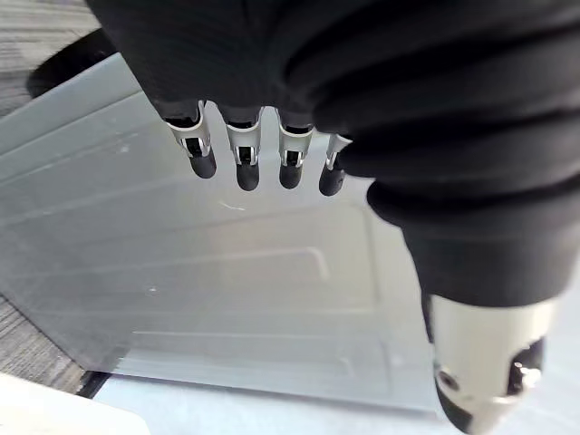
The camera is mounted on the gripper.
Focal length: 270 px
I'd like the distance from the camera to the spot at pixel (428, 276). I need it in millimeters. 74 millimeters
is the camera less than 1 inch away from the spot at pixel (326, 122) no
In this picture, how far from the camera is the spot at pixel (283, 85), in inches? 2.4 inches
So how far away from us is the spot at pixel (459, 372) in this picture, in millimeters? 87 millimeters
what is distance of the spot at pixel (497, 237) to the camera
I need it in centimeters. 5.5 centimeters
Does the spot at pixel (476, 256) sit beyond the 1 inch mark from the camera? yes
